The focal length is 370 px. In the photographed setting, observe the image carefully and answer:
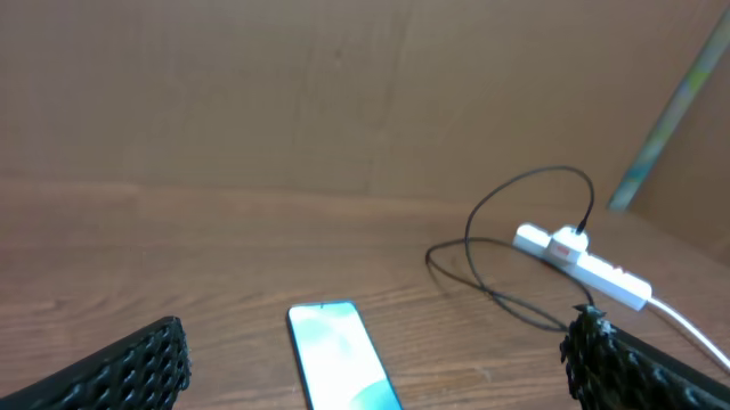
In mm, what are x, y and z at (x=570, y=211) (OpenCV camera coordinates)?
(483, 13, 869)

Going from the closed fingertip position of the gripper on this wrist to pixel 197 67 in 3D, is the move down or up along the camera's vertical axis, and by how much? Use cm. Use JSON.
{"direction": "up", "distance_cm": 22.7}

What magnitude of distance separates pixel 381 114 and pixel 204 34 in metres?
0.291

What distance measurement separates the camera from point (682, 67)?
82.3cm

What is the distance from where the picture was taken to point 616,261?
68.0 centimetres

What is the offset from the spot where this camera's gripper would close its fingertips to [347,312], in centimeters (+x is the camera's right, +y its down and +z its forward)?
(-1.9, 8.0, 30.0)

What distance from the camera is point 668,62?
31.62 inches

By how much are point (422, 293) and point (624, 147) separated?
28.77 inches

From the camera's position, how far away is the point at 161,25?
47.9 centimetres

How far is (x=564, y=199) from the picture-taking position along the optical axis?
893 mm

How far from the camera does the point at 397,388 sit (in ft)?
1.098

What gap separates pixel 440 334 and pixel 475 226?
313 mm

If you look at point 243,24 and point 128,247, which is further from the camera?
point 243,24

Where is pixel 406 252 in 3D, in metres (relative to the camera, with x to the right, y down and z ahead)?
(0.060, 0.068, 0.547)

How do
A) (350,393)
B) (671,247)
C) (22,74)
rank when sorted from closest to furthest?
(350,393), (22,74), (671,247)

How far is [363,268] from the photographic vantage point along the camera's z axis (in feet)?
1.601

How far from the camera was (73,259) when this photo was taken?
0.389 metres

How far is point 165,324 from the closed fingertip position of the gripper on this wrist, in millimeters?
47

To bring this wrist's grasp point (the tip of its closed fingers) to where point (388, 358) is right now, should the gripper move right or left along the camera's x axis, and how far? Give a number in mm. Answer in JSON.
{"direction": "right", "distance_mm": 23}

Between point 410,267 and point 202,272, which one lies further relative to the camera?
point 410,267

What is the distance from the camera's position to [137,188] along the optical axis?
54.3 cm

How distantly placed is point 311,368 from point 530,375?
23.0 cm

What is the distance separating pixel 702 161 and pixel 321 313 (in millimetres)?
965

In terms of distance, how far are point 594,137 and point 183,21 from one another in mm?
839

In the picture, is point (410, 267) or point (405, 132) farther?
point (405, 132)

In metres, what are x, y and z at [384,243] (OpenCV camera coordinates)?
(0.028, 0.056, 0.557)

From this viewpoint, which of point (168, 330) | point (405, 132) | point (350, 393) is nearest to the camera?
point (168, 330)
